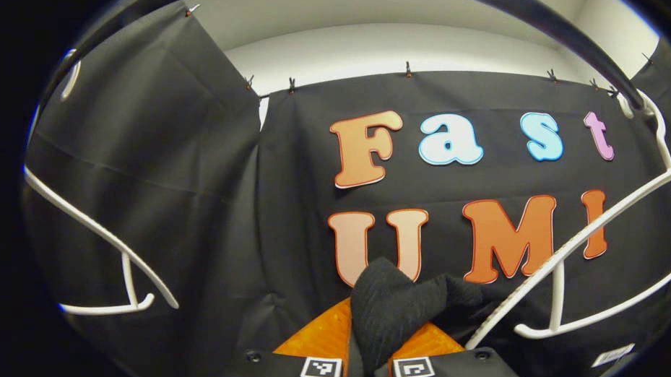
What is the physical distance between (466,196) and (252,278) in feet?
2.623

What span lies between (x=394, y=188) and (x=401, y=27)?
173.5 cm

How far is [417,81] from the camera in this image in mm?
881

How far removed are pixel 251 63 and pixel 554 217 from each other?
2.294 meters

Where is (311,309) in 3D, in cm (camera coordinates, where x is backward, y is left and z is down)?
(-76.1, 10.6, 51.4)

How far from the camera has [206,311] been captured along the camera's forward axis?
536 millimetres

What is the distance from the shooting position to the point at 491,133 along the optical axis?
0.684 metres

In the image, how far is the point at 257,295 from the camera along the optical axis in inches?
28.57

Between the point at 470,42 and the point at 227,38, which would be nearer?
the point at 470,42

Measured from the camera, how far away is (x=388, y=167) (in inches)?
30.66

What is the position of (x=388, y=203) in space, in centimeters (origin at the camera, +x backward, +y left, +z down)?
(-73.6, -17.3, 5.5)

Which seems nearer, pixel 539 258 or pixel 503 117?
pixel 539 258

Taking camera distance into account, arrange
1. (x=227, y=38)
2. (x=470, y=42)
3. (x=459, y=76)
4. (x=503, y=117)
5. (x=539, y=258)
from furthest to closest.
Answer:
(x=227, y=38)
(x=470, y=42)
(x=459, y=76)
(x=503, y=117)
(x=539, y=258)

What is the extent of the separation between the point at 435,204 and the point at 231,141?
787 millimetres

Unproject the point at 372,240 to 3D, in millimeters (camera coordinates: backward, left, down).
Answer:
(-723, -116, 190)

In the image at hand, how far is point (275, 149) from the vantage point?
3.116 feet

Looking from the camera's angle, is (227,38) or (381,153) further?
(227,38)

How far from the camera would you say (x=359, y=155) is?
0.827 m

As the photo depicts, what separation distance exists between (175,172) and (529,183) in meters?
1.120

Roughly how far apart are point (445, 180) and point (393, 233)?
0.260m

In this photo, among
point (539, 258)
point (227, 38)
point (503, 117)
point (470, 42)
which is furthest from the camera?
point (227, 38)

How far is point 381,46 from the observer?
1.398 m

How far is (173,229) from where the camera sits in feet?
1.694
